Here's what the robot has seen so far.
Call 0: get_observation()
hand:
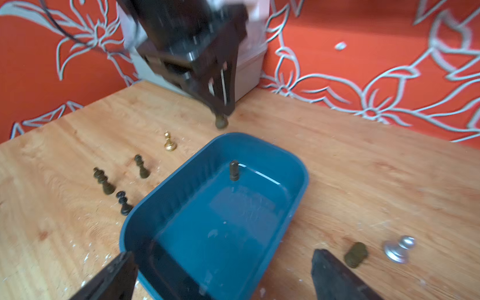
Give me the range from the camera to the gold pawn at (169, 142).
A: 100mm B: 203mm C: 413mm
C: 413mm

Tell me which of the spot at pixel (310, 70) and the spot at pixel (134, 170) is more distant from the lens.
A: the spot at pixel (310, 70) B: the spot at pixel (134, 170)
A: the spot at pixel (310, 70)

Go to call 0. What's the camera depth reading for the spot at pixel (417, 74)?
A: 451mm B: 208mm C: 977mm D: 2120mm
A: 451mm

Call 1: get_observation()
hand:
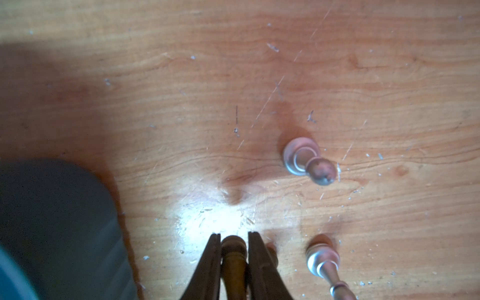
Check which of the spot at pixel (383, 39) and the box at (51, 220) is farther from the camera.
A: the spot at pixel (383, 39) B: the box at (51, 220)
A: the spot at pixel (383, 39)

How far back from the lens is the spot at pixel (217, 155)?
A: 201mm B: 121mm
B: 121mm

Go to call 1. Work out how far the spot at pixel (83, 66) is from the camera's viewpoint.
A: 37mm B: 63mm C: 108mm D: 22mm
C: 108mm

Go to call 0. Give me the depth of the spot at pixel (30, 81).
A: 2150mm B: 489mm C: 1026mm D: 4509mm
B: 489mm

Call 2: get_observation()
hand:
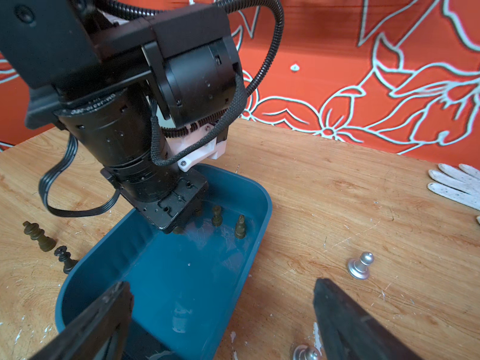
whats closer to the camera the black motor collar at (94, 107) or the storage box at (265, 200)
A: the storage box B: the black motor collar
B: the black motor collar

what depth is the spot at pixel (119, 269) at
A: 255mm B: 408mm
A: 255mm

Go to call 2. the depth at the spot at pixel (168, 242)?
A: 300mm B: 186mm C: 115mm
A: 300mm

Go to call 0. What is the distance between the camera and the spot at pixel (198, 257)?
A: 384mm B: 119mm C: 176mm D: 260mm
D: 260mm

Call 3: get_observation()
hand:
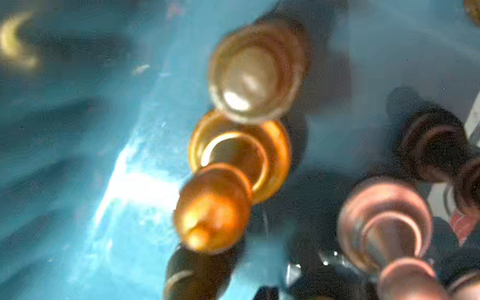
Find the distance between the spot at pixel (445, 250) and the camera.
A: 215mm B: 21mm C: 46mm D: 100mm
D: 100mm

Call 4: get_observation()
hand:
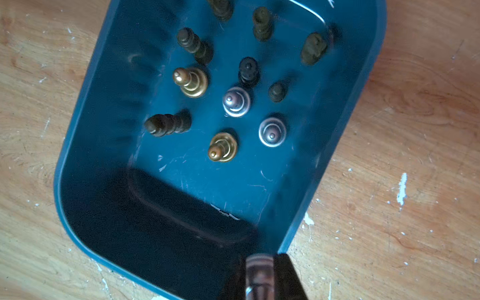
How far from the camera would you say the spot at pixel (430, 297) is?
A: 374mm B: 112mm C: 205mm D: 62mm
C: 205mm

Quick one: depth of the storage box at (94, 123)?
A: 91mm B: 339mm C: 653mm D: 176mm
D: 176mm

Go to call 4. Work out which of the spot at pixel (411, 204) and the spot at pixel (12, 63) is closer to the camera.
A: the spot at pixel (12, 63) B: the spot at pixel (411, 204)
B: the spot at pixel (411, 204)

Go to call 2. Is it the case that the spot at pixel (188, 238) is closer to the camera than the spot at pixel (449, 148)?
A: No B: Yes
B: Yes

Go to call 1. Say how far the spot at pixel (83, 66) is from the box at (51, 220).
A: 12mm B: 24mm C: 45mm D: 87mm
D: 87mm

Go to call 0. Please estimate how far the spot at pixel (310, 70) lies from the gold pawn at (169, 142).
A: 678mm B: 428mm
B: 428mm

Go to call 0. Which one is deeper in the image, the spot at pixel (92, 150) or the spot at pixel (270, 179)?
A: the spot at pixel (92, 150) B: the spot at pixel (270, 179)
A: the spot at pixel (92, 150)

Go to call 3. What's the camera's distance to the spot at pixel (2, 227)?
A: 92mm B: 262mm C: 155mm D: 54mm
A: 92mm

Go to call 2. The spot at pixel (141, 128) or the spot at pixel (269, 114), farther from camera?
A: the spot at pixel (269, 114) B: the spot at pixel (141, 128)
A: the spot at pixel (269, 114)

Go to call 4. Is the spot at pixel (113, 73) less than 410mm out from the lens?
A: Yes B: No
A: Yes

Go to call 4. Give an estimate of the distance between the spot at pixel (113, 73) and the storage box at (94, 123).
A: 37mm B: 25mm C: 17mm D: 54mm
A: 37mm

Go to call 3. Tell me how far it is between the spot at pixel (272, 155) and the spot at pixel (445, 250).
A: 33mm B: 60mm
B: 60mm

